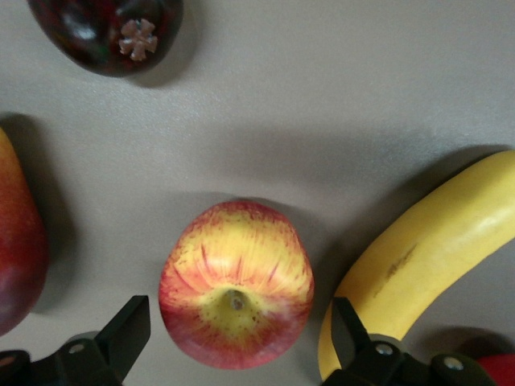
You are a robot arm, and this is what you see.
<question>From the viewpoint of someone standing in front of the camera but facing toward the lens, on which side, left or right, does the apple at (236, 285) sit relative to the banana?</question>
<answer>Right.</answer>
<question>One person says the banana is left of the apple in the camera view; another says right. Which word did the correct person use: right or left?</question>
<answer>Right.</answer>
